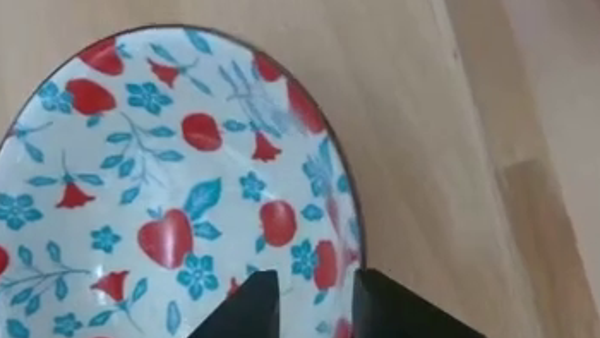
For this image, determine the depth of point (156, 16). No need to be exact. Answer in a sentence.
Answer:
Its depth is about 21 centimeters.
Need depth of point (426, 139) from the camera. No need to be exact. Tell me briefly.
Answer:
Looks like 17 centimeters.
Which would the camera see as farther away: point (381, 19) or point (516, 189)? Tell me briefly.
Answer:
Probably point (516, 189).
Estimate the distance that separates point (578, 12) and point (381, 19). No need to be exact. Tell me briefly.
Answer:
approx 17 centimeters
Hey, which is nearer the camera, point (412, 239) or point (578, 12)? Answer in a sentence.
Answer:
That would be point (412, 239).
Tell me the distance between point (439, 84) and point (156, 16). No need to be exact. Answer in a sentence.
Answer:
It comes to 11 centimeters.
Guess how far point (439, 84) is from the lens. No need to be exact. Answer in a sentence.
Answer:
I'd say 17 centimeters.
